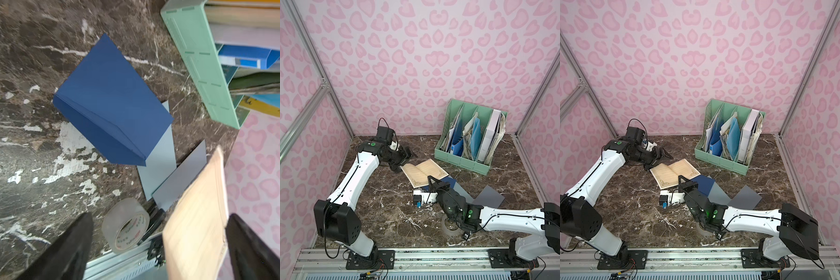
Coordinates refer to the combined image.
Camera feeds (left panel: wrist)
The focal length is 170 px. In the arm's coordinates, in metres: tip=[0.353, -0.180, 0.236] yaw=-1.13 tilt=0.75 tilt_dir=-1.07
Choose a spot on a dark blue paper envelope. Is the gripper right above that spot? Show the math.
Dark blue paper envelope: pixel (110, 99)
Going straight down, the gripper lands at: (51, 112)
Offset right in the picture ≈ 0.088 m
Offset up in the picture ≈ 0.002 m
Picture right, in the arm's axes = (cos(yaw), sin(yaw)) = (cos(-1.13), sin(-1.13)) = (0.427, -0.904)
Picture up, in the arm's axes = (-sin(yaw), cos(yaw)) = (0.904, 0.427)
Move = offset right * picture right + offset up * picture up = 0.088 * (0.427, -0.904) + 0.002 * (0.904, 0.427) = (0.039, -0.079) m
Goal = tip + move = (0.353, -0.180) + (0.039, -0.079) = (0.392, -0.259) m
Distance to move = sqrt(0.039^2 + (-0.079)^2) = 0.088 m
Lined up (within 0.02 m)? 0.088 >= 0.02, so no
